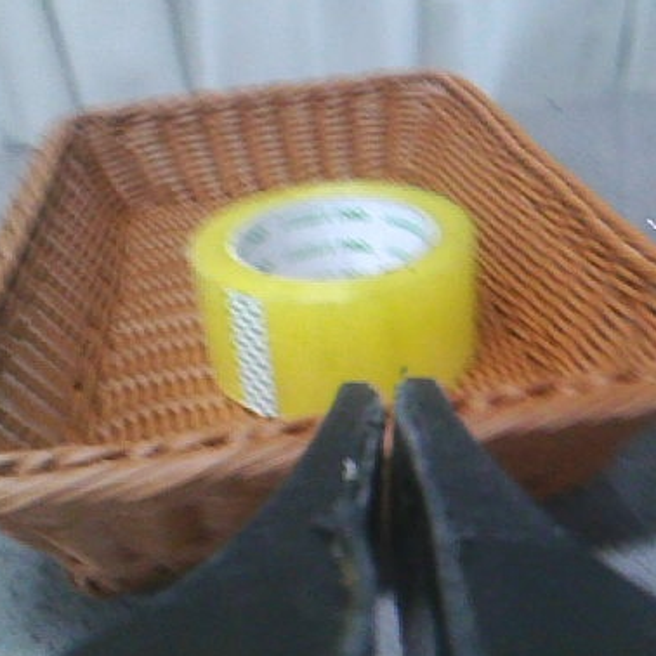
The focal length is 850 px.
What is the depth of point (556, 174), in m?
0.374
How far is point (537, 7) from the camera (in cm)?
64.9
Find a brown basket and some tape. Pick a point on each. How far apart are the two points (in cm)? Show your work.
Brown basket: at (65, 417), depth ~ 30.5 cm
Tape: at (332, 283), depth ~ 29.5 cm
Gap across the image ~ 10.6 cm
Depth gap = 30.5 - 29.5 = 1.0 cm
Total distance = sqrt(gap across the image**2 + depth gap**2) = sqrt(10.6**2 + 1.0**2) = 10.6 cm
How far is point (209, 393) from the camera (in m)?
0.334
